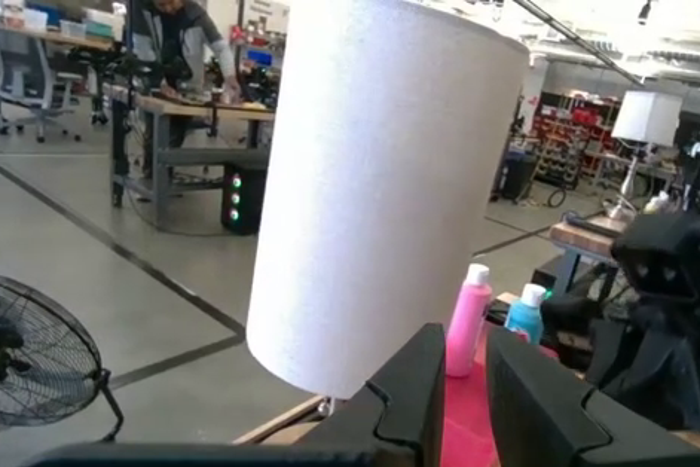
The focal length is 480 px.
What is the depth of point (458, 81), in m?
0.26
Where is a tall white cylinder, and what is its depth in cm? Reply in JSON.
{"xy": [402, 76], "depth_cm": 25.8}
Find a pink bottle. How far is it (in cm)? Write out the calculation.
Position in the image: (474, 296)
Edges: (453, 375), (483, 264)
Size in the image = √((483 - 453)² + (375 - 264)²) = 115 px
Physical size ≈ 16.7 cm
Distance = focal length · physical size / size in the image = 480 · 16.7 / 115 = 69.7 cm
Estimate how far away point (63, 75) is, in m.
5.11
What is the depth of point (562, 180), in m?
5.89
